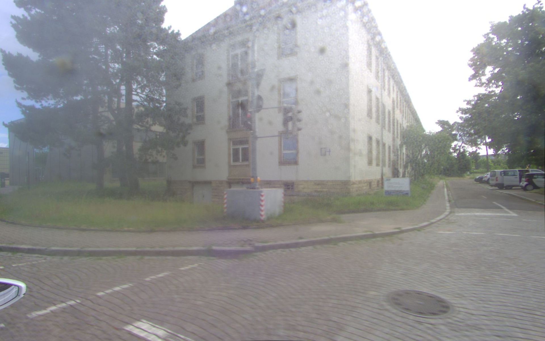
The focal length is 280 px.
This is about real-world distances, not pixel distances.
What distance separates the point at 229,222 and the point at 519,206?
13592 millimetres

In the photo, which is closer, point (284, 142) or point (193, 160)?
point (284, 142)

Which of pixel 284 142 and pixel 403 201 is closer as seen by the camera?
pixel 403 201

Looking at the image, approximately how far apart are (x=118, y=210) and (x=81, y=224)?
176 cm

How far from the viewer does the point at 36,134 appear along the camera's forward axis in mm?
15106

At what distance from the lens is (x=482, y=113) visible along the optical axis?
19861 millimetres

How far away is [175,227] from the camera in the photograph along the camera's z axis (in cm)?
773

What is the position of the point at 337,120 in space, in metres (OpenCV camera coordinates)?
(3.97, -3.23, 16.98)

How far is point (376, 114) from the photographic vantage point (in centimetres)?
2302

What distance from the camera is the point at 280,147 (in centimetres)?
1909

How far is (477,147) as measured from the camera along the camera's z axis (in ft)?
247

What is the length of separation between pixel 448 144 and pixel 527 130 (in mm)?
11052

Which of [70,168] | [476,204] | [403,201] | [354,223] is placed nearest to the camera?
[354,223]

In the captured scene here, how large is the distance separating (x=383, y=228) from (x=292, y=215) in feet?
9.13

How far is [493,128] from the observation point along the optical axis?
1917 cm

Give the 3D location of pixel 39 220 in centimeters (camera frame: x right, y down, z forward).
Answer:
(-720, 134, 861)

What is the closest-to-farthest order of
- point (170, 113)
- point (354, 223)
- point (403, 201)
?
point (354, 223) < point (403, 201) < point (170, 113)

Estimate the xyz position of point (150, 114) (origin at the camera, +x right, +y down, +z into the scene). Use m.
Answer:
(-7.55, -3.65, 17.19)

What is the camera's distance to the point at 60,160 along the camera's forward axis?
36.5m

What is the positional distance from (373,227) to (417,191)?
12.4 m

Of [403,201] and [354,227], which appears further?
[403,201]

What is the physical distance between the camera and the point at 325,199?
16.9m

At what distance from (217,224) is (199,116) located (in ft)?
64.5
